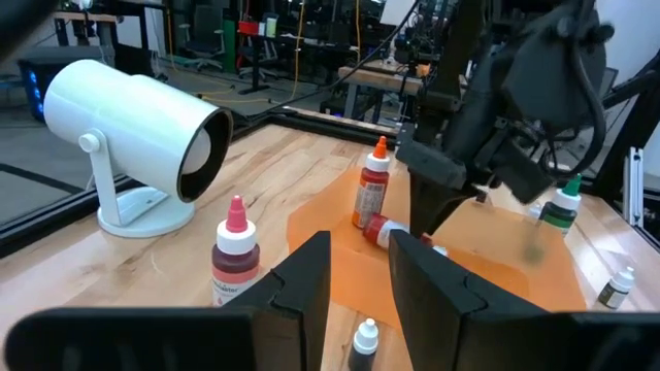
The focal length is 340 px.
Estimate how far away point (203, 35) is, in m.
4.287
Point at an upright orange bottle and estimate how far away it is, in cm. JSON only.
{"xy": [373, 186], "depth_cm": 40.3}
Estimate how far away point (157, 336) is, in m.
0.035
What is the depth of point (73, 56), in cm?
299.9
